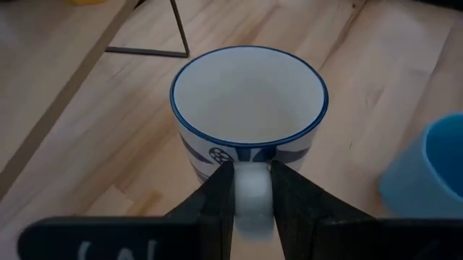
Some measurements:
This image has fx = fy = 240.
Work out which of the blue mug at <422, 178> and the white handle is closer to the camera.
white handle
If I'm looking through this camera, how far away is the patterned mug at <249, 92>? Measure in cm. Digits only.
15
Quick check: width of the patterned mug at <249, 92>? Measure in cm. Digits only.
7
